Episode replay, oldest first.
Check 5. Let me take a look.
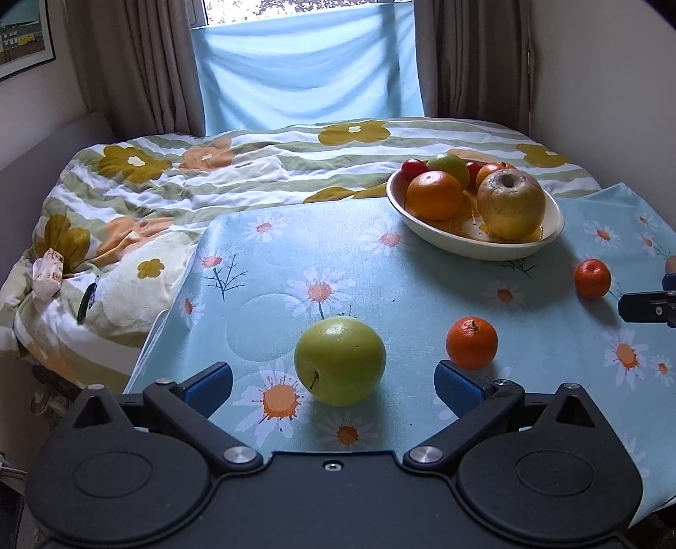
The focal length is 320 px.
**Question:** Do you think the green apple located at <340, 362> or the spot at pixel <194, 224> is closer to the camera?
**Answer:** green apple located at <340, 362>

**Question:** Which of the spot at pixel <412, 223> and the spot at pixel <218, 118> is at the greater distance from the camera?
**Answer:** spot at pixel <218, 118>

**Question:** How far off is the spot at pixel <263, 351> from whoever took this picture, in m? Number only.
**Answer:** 0.237

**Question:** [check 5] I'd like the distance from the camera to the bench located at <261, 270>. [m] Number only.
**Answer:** 0.305

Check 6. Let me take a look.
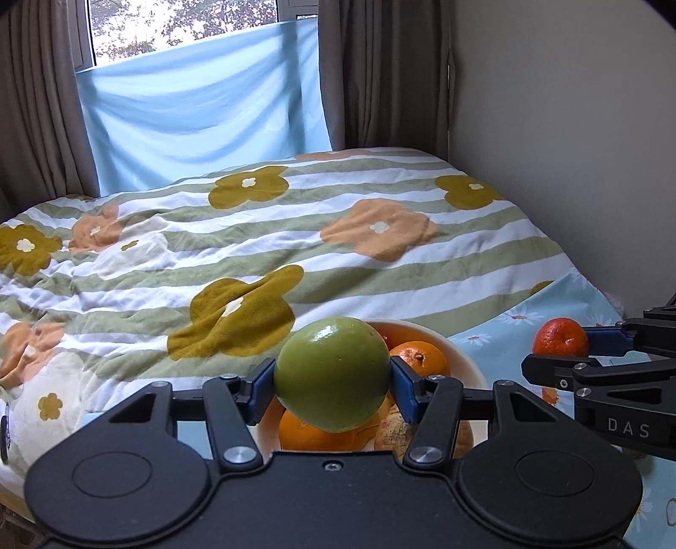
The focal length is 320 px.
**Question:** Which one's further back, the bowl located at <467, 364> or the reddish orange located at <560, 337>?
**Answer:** bowl

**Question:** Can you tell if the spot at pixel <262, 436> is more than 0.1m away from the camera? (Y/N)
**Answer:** Y

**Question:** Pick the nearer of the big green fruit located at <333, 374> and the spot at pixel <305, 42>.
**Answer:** big green fruit located at <333, 374>

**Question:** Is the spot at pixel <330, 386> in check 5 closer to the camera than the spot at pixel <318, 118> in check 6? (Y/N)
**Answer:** Y

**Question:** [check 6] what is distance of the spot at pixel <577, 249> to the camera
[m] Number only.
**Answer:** 0.773

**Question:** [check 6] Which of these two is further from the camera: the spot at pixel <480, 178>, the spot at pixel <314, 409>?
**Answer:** spot at pixel <480, 178>

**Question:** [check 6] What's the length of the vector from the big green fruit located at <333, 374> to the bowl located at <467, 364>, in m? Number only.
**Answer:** 0.189

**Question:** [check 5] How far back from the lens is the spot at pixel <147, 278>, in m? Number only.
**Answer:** 0.605

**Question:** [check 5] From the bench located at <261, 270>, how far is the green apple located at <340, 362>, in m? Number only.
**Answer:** 0.165

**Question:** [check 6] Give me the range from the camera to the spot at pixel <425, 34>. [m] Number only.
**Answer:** 0.958

